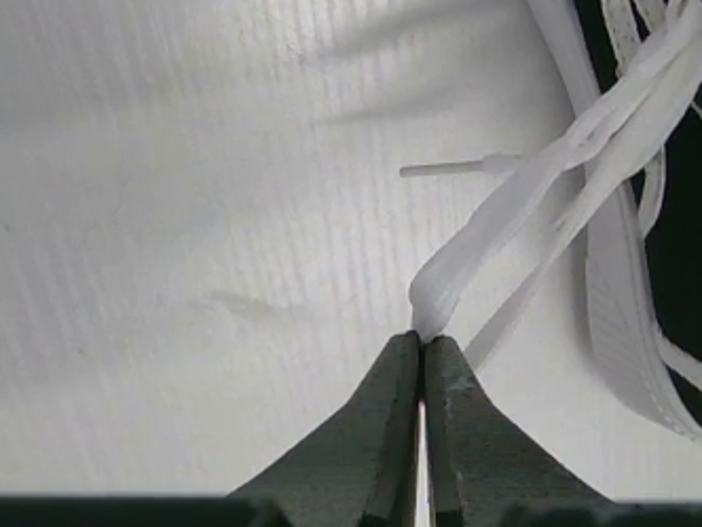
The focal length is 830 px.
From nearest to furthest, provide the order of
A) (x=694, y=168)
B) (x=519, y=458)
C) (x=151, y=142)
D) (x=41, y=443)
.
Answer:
1. (x=519, y=458)
2. (x=694, y=168)
3. (x=151, y=142)
4. (x=41, y=443)

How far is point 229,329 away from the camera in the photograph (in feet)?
0.795

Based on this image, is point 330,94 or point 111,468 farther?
point 111,468

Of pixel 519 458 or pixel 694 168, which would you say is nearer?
pixel 519 458

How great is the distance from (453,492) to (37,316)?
17.5 centimetres

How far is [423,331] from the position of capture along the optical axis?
0.146m

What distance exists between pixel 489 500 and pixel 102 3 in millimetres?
169

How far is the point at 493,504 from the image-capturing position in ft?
0.249

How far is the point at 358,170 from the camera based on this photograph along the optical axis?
0.767 ft

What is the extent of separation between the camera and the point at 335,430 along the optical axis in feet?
0.328

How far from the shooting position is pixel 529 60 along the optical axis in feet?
0.766

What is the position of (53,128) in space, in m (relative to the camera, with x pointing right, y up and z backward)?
(-0.073, 0.033, -0.212)

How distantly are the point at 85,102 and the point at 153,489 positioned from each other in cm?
11.6

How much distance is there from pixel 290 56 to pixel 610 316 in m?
0.121

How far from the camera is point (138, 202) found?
0.732 ft

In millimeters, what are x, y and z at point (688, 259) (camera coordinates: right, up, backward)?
(87, 1, -206)

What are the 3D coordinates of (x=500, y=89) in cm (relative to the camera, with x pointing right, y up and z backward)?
(4.3, 5.0, -23.5)

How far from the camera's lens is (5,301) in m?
0.225

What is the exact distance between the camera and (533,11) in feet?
0.713

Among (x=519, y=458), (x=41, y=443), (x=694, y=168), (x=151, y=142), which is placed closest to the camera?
(x=519, y=458)

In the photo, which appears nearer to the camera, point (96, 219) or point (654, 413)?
point (96, 219)

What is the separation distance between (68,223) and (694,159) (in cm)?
15.9

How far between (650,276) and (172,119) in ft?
0.436
